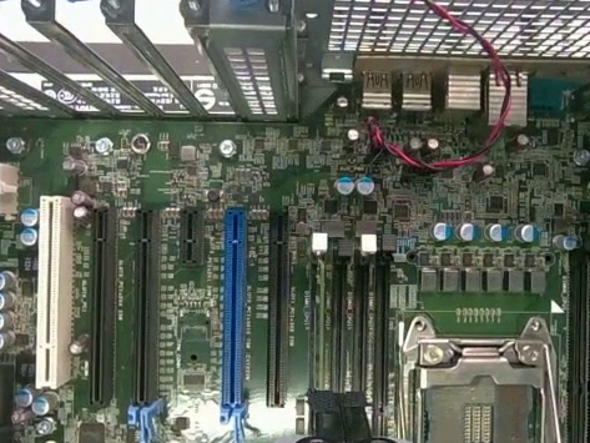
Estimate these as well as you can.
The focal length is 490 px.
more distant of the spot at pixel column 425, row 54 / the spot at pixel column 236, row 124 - The spot at pixel column 236, row 124
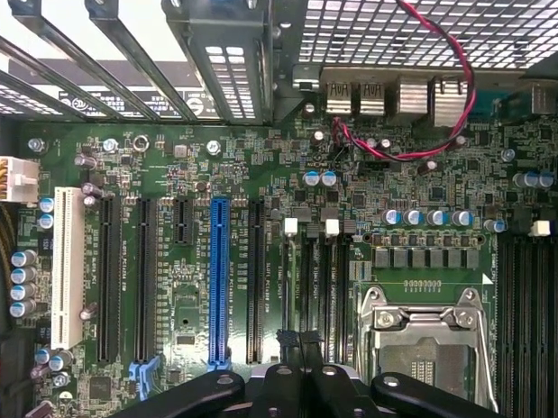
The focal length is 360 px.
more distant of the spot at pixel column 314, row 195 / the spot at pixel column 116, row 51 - The spot at pixel column 314, row 195
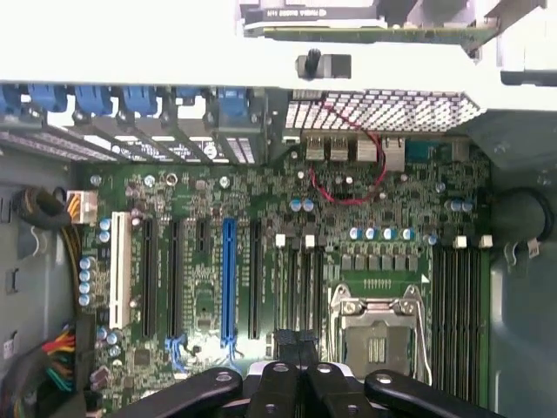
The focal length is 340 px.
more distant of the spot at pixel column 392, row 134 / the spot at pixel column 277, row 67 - The spot at pixel column 392, row 134
